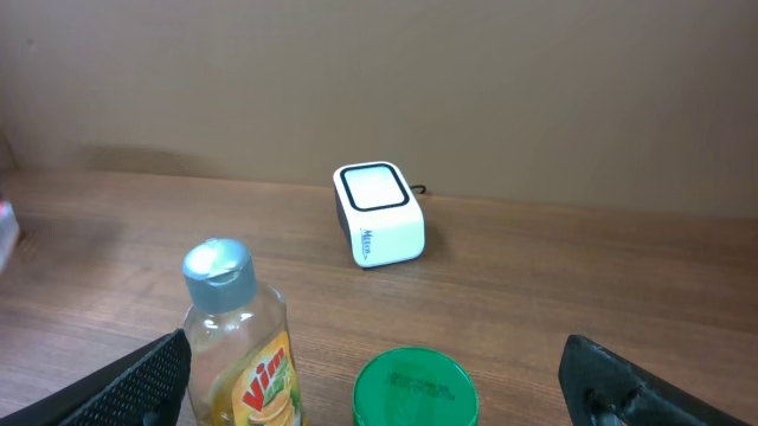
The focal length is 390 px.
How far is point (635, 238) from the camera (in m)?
0.495
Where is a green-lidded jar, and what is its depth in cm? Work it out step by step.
Location: (415, 391)
Endpoints: (354, 386), (473, 386)
Apparent span = 473 - 354 = 119 px
Actual span ≈ 6.3 cm
Distance = focal length · actual span / apparent span = 390 · 6.3 / 119 = 20.6 cm
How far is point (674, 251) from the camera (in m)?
0.467
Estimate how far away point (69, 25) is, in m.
0.679
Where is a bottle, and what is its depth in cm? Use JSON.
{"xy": [243, 388], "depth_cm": 19.2}
